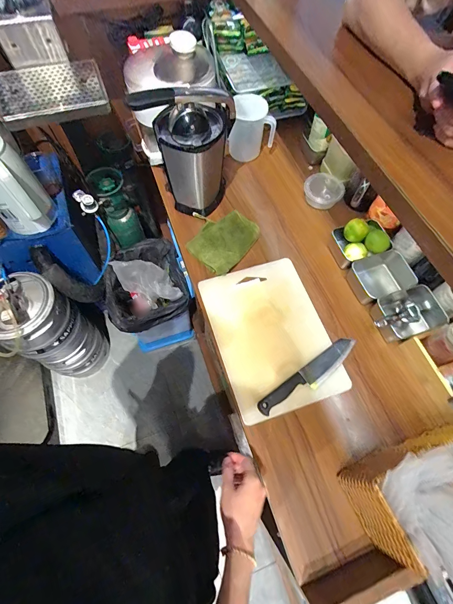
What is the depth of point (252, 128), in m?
0.851
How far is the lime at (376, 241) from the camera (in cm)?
73.2
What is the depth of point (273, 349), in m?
0.678
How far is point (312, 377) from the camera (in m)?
0.630
